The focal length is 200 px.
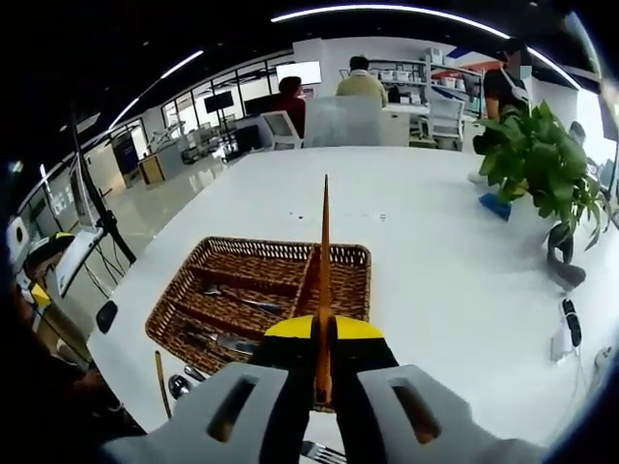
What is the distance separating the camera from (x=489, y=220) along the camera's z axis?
1.370 ft

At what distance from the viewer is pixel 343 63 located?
360.9 cm

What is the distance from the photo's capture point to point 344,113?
102.3cm

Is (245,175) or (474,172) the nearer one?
(474,172)

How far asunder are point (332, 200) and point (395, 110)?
2405mm

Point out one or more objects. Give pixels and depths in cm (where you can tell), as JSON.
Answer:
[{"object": "thin orange-brown stick", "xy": [324, 279]}, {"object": "wicker tray", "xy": [338, 265], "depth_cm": 36.4}]

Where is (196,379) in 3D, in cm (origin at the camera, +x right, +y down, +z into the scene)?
(-19.2, 24.0, 20.3)

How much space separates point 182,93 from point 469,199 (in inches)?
271.66

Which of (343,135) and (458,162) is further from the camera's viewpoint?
(343,135)

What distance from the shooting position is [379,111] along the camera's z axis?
3.158 feet

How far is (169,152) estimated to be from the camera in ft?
12.04

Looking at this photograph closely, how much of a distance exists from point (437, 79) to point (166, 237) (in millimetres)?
5179

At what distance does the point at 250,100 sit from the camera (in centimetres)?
402.6

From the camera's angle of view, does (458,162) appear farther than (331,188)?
Yes

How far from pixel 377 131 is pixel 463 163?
0.49 m

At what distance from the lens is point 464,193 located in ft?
1.78

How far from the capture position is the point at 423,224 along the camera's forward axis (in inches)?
17.63

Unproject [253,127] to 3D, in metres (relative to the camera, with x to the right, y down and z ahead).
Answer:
(-1.441, -2.119, 3.884)
